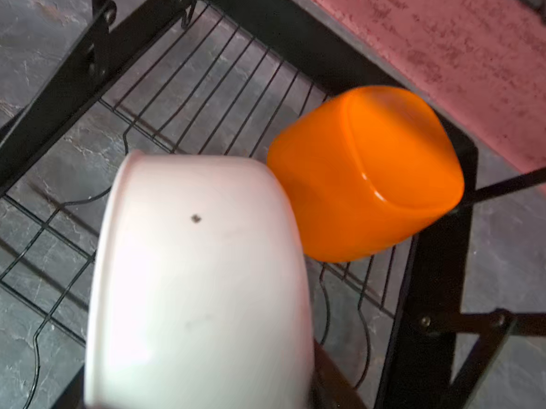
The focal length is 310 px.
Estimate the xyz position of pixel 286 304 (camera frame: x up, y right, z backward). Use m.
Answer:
(-0.022, 0.002, -0.079)

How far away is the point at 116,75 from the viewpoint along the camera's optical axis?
0.209 meters

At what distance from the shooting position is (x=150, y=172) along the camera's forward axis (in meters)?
0.085

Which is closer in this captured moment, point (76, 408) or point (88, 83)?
point (76, 408)

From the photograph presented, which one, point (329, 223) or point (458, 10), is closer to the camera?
point (329, 223)

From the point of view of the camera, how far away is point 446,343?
23.6cm

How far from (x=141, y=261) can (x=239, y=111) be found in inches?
9.15

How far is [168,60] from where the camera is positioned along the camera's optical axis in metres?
0.268

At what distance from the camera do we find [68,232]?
193mm

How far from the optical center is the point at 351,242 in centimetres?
22.9

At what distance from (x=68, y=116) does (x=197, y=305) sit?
0.586 ft

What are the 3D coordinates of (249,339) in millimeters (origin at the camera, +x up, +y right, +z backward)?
(-28, -6, -73)

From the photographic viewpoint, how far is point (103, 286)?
66 millimetres

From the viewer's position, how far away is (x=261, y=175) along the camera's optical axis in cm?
9.9

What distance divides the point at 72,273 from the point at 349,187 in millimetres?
183

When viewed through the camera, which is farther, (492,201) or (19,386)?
(492,201)

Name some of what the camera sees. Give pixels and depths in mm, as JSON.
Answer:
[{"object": "orange bowl", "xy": [363, 174], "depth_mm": 196}, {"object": "white bowl", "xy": [194, 290], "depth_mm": 72}]

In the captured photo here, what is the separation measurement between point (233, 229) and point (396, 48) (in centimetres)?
43.2
